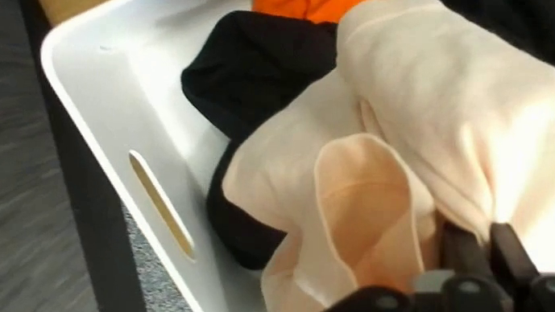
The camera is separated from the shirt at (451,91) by 6.7 inches.
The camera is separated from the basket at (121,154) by 18.4 inches.
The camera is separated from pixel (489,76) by 6.8 inches.
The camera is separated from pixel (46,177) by 37.5 inches.
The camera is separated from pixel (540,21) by 15.7 inches.
